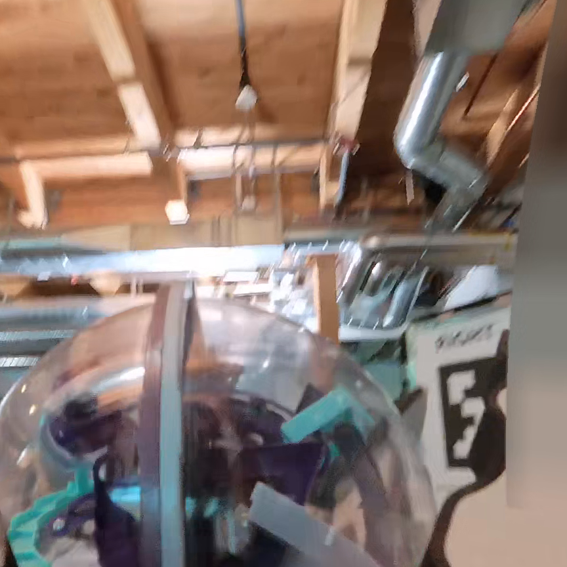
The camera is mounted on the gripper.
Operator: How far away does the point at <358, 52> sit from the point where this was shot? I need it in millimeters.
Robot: 2985mm
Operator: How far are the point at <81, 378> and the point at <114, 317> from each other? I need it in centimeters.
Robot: 2.4cm
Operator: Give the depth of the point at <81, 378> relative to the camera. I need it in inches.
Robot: 5.1in
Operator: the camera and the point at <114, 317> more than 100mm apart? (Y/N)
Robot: Y
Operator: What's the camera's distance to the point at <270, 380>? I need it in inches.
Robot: 5.3in
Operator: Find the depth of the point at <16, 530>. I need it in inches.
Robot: 4.3in
